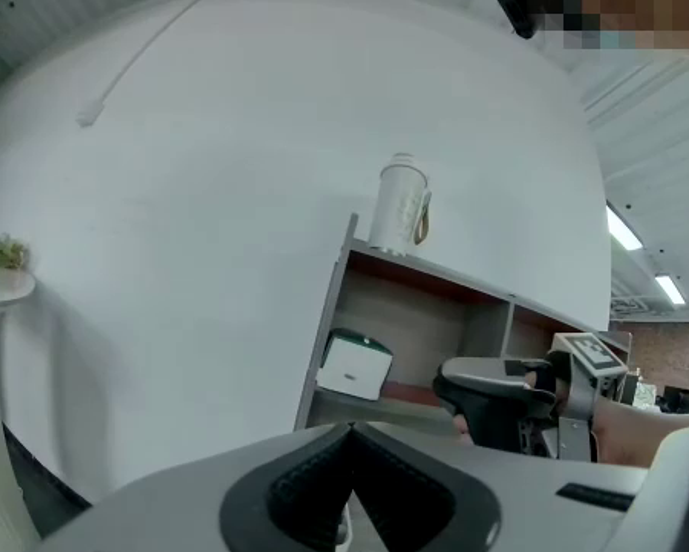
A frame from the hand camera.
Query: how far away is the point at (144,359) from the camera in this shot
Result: 409 millimetres.
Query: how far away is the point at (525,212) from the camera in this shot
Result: 553 millimetres.
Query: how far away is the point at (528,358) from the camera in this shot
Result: 488 millimetres.
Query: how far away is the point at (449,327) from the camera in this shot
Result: 475 millimetres.
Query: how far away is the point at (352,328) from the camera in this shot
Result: 460 millimetres.
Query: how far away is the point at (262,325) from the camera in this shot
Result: 448 millimetres.
